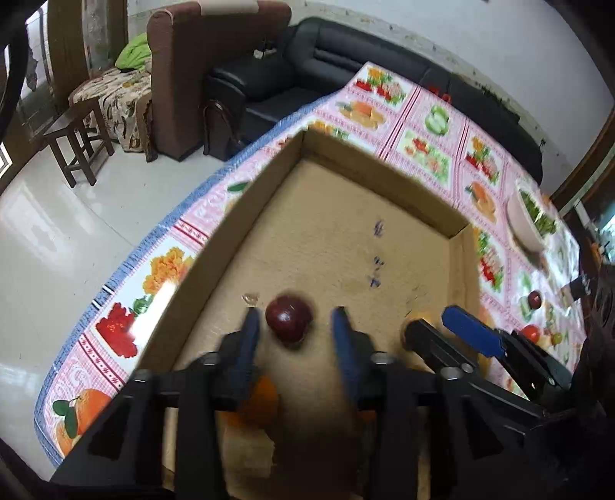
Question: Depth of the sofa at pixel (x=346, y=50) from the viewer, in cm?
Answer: The distance between the lens and the sofa at pixel (x=346, y=50) is 95.9 cm.

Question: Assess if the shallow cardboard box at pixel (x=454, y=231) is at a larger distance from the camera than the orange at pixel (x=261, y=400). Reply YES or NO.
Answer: YES

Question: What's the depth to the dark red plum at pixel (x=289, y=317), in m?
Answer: From the viewpoint of this photo, the dark red plum at pixel (x=289, y=317) is 0.121 m away.

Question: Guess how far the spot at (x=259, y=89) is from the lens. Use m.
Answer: The z-distance from the camera to the spot at (x=259, y=89) is 0.917 m.

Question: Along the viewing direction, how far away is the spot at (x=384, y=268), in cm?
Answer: The distance between the lens and the spot at (x=384, y=268) is 18.7 cm.

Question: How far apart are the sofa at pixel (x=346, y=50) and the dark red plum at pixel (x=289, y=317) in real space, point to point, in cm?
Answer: A string stretched from the sofa at pixel (x=346, y=50) to the dark red plum at pixel (x=289, y=317) would measure 147.3 cm.

